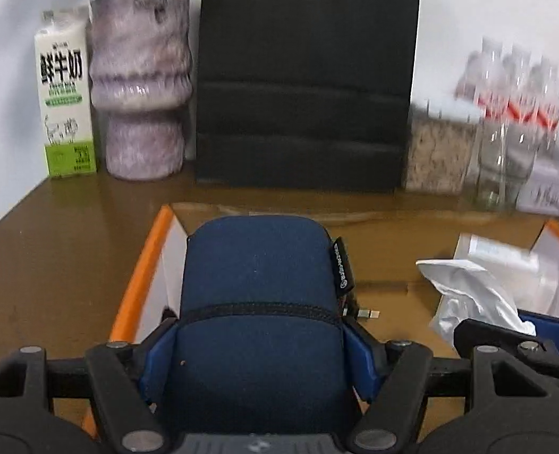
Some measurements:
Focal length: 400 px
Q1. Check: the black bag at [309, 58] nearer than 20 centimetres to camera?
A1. No.

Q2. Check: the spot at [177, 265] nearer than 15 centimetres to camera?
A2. No.

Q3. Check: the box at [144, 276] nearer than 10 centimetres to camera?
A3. No.

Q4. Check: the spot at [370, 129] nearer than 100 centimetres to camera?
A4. Yes.

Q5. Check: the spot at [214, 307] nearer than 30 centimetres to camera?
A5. Yes.

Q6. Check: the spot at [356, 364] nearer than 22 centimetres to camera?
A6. Yes.

